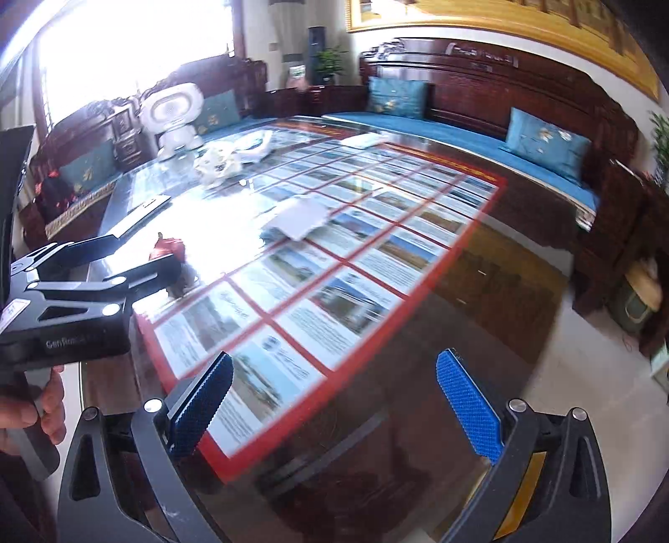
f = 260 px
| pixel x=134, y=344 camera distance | 20.0 centimetres |
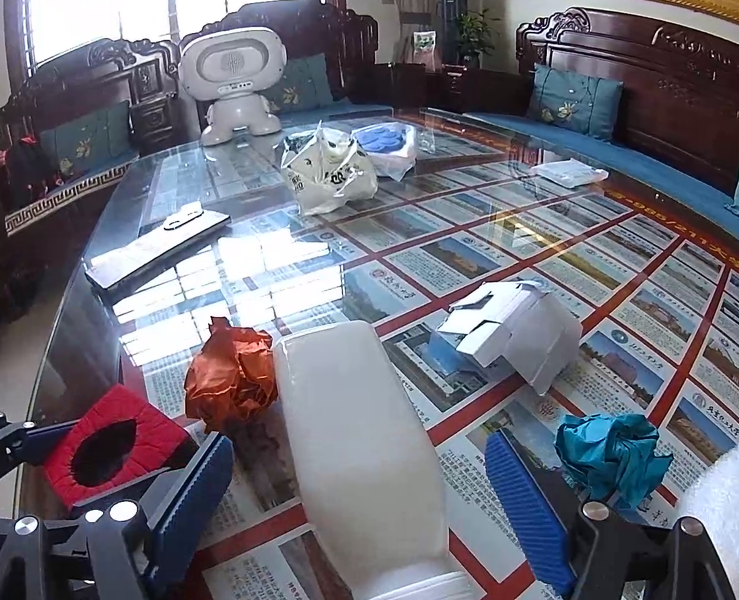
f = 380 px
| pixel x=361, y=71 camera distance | 180.1 centimetres |
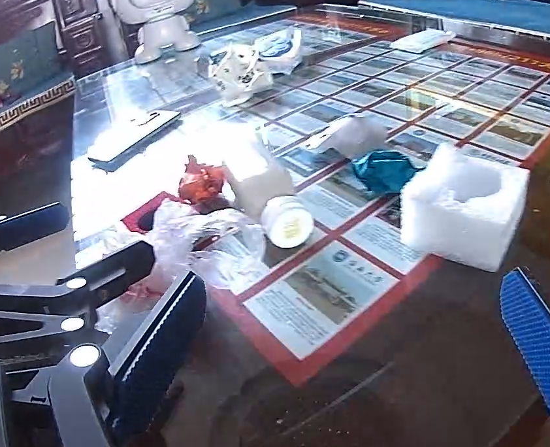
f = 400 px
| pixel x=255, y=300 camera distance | 30.9 centimetres |
